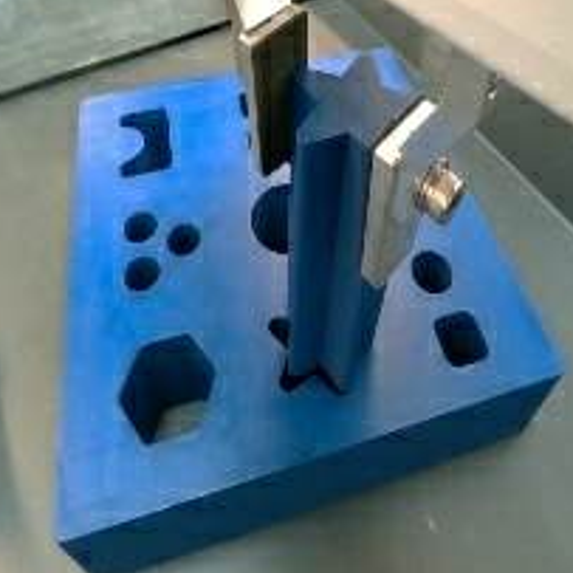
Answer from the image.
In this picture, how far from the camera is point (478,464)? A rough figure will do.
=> 0.23 meters.
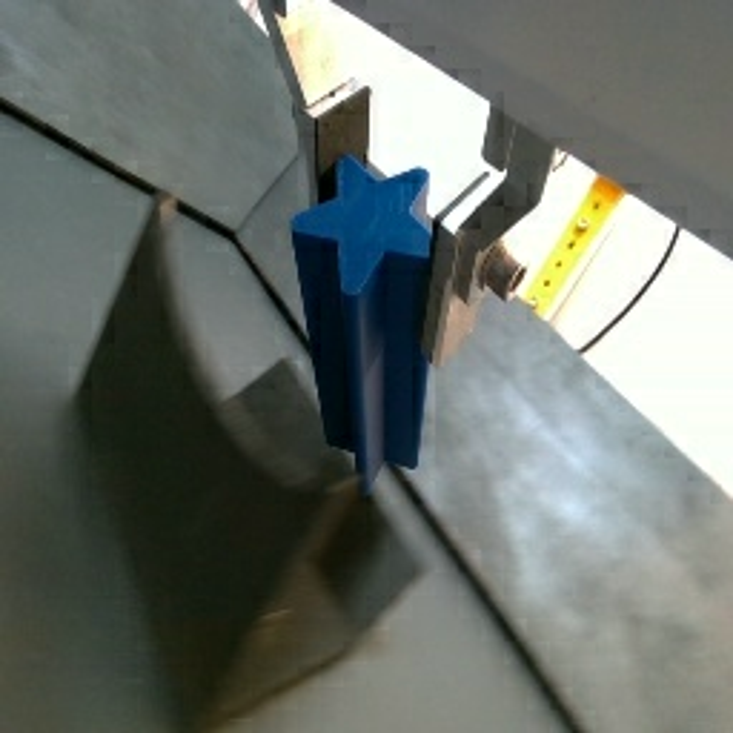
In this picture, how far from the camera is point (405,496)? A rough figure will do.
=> 0.34 meters.
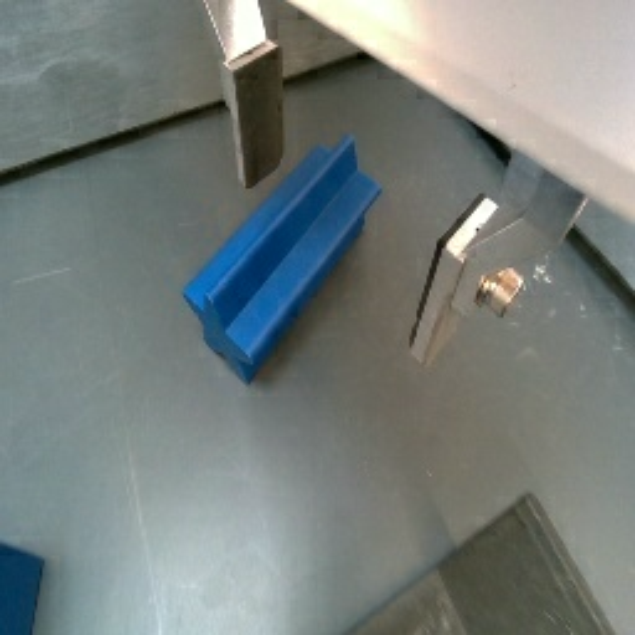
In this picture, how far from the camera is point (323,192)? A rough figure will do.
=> 0.19 meters.
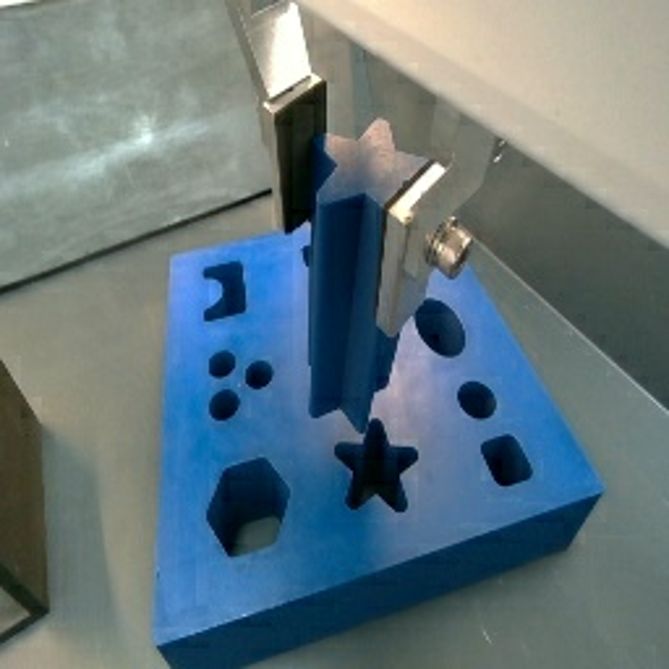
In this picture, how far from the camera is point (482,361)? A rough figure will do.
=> 0.26 meters.
